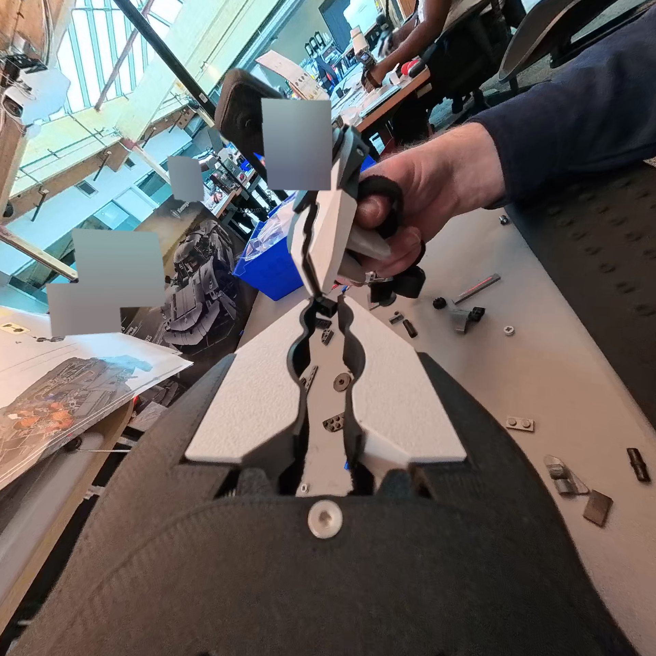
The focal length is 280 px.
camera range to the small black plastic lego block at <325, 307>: 5.6 inches
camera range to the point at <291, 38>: 180.2 inches
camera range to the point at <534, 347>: 8.6 inches
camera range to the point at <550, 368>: 8.0 inches
